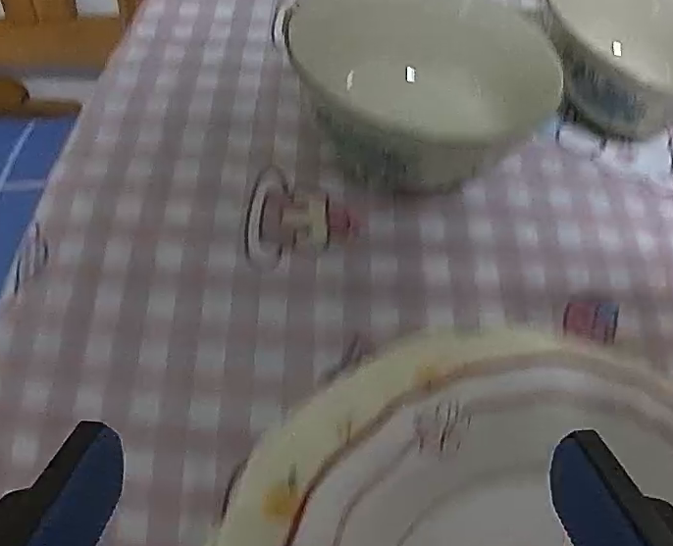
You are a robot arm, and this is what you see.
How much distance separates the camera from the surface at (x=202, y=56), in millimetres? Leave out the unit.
339

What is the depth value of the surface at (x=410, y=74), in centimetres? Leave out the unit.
29.3

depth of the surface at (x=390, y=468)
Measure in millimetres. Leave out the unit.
179

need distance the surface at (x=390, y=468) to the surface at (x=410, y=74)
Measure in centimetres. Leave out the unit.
19.8

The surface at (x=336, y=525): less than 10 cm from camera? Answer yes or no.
No.

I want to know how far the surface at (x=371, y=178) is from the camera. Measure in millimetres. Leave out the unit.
298

